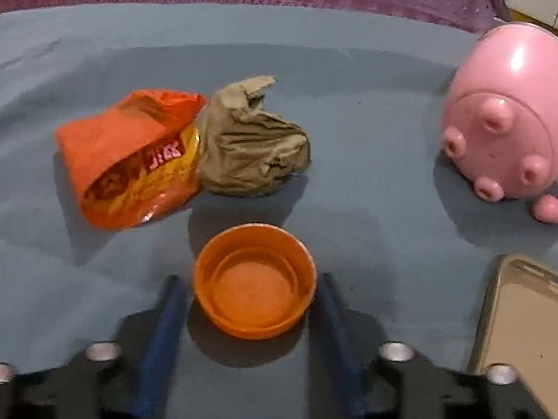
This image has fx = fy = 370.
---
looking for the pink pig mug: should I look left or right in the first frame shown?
Right
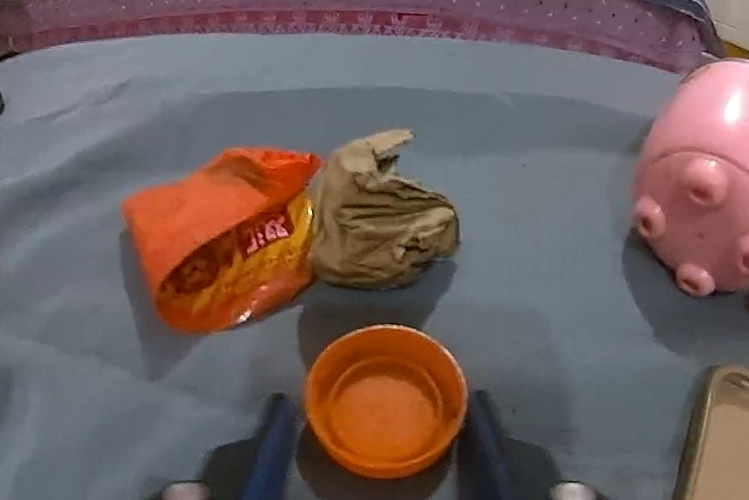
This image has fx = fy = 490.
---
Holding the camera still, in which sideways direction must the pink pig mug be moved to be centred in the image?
Left
